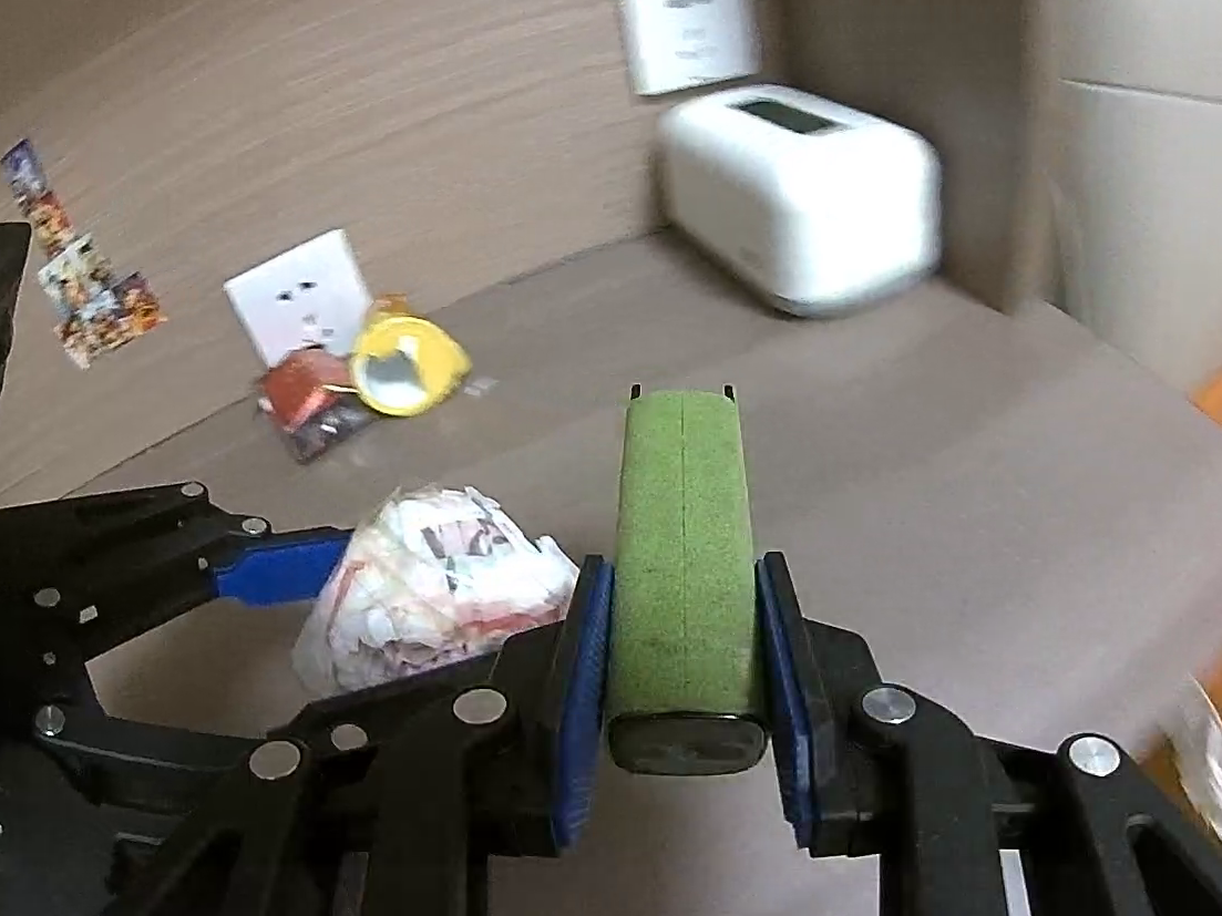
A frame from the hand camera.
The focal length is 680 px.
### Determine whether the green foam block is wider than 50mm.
nope

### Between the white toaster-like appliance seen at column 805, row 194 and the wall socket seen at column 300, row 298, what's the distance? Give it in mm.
320

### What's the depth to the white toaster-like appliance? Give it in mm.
329

